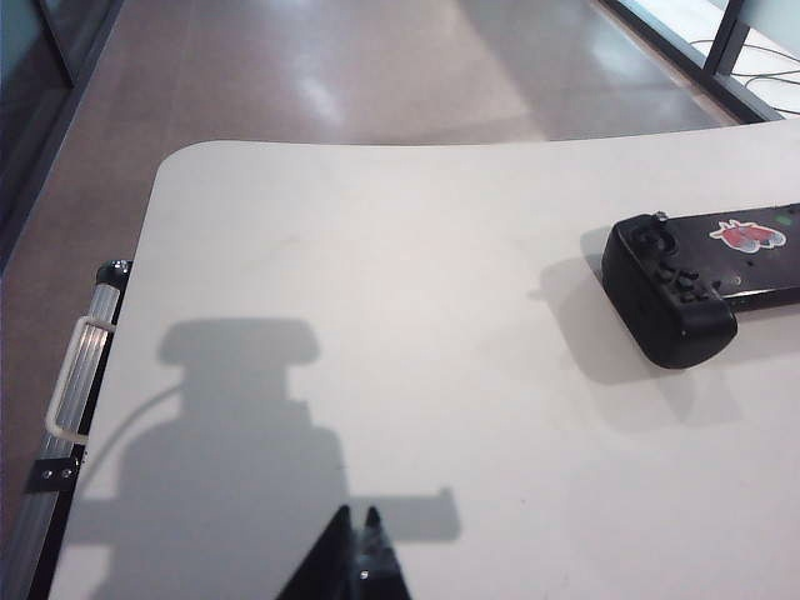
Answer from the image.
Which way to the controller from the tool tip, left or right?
right
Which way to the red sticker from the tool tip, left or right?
right
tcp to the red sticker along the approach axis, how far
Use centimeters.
30.2 centimeters
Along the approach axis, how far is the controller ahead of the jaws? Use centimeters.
24.7 centimeters
